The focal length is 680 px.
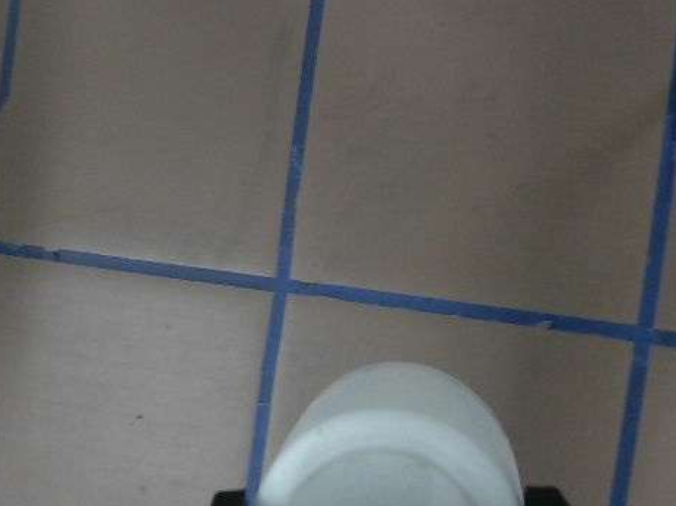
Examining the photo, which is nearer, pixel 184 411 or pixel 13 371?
pixel 184 411

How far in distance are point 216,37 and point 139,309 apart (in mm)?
205

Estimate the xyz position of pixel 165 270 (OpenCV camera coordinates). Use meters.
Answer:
(-0.126, 0.013, 0.495)

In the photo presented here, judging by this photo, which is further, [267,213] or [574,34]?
[267,213]

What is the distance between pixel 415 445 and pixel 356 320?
1.066 ft

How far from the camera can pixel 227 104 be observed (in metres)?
0.488

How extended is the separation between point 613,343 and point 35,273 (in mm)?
417

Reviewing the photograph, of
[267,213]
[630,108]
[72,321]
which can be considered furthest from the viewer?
[72,321]

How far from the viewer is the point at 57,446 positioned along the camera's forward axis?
0.509 metres

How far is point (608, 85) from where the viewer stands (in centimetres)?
43.1

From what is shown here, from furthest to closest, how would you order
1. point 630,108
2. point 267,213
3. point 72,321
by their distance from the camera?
point 72,321 > point 267,213 > point 630,108

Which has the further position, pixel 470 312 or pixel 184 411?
pixel 184 411

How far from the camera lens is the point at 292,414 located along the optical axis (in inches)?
18.49

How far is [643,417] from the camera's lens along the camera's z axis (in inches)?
16.54

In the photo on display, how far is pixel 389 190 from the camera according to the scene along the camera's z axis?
1.509 feet

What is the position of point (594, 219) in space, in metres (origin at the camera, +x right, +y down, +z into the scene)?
(0.162, -0.021, 0.430)

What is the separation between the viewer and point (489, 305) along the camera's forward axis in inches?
17.43

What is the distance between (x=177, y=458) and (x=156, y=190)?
7.73 inches

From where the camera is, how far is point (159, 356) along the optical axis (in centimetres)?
49.3

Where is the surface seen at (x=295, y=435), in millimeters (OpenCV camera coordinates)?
(-9, 41, 149)

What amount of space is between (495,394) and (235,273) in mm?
197

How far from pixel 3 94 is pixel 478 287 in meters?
0.390

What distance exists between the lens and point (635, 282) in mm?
424
